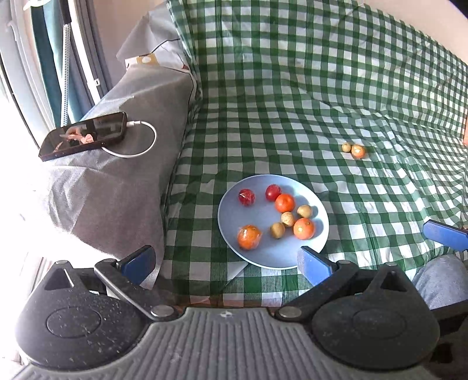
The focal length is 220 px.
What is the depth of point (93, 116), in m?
0.326
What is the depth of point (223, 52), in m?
0.581
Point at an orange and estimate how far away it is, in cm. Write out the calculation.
Pixel: (304, 227)
Edge pixels: (304, 217), (304, 239)
Apparent span = 239 - 217 = 22 px
Real span ≈ 3.7 cm
Distance from the camera = focal length * real span / apparent span = 220 * 3.7 / 22 = 37.0 cm
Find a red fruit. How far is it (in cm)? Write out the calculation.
Pixel: (273, 190)
Edge pixels: (266, 199), (278, 185)
Apparent span = sqrt((278 - 266)^2 + (199 - 185)^2) = 18 px
Real span ≈ 3.4 cm
Distance from the camera = focal length * real span / apparent span = 220 * 3.4 / 18 = 41.6 cm
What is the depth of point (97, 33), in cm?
63.7
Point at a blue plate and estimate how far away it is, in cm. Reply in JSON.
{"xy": [273, 253], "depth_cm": 33.8}
